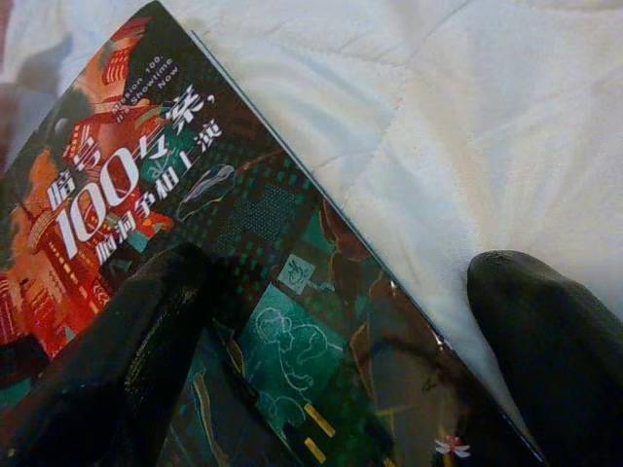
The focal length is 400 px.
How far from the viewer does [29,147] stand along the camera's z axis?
16.1 cm

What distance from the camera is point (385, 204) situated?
106 mm

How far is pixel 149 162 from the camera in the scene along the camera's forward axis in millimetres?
126

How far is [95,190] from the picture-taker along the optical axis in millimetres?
135

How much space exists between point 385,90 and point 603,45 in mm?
52

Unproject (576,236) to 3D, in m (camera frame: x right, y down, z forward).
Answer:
(0.062, 0.002, 0.091)

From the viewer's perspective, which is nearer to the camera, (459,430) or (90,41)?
(459,430)

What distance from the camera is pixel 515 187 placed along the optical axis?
98 millimetres

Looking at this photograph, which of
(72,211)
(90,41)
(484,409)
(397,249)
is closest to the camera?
(484,409)

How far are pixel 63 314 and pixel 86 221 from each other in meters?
0.031

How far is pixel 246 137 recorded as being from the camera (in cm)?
11.5

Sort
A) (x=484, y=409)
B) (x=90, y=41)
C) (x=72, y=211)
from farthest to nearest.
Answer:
1. (x=90, y=41)
2. (x=72, y=211)
3. (x=484, y=409)

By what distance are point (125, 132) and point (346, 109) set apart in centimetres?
7.5

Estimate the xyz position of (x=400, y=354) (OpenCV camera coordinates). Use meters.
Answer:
(0.019, 0.027, 0.086)

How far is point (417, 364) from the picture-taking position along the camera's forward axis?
0.084m

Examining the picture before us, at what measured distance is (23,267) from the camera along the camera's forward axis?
0.142 meters

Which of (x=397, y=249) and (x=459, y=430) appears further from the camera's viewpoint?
(x=397, y=249)

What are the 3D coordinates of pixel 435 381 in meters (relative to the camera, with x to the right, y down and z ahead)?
(0.026, 0.032, 0.083)

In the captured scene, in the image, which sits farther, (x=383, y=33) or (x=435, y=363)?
(x=383, y=33)

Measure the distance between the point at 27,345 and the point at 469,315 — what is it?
0.449 feet

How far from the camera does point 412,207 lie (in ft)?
0.340

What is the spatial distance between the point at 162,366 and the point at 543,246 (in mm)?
88

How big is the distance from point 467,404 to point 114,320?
6.9 cm
